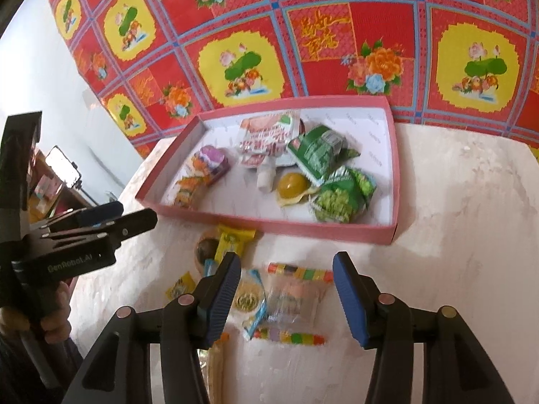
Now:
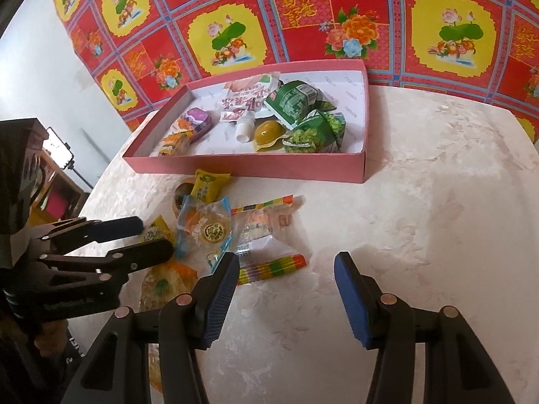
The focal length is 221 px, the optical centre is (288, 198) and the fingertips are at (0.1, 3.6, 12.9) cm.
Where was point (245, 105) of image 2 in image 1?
[266, 150]
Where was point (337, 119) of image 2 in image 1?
[367, 180]
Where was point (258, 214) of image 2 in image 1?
[293, 285]
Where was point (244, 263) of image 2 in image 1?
[276, 327]
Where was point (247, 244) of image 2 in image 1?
[280, 313]
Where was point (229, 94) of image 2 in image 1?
[246, 136]
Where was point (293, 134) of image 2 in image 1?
[322, 194]
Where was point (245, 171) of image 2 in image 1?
[271, 230]
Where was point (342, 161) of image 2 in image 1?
[373, 231]
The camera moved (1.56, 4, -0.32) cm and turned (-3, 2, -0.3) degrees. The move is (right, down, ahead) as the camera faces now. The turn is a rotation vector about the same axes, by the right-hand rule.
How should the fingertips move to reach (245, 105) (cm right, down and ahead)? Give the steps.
Same point in image 1: (266, 150)
Lens distortion: too large to triangulate
Depth by eye ≈ 21.7 cm
Right of the camera ≈ -4.5 cm
Down from the camera ≈ -10.0 cm
Offset = (right, down, depth) - fingertips = (-4.5, -10.0, 21.7) - (0.1, 3.6, 12.9) = (-4.6, -13.6, 8.8) cm
Between the fingers? no
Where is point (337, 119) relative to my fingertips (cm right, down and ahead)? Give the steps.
Same point in image 1: (367, 180)
Lens distortion: too large to triangulate
Depth by eye ≈ 15.8 cm
Right of the camera ≈ 3.7 cm
Down from the camera ≈ -6.0 cm
Offset = (right, down, depth) - fingertips = (3.7, -6.0, 15.8) - (0.1, 3.6, 12.9) = (3.6, -9.6, 2.9) cm
Between the fingers? no
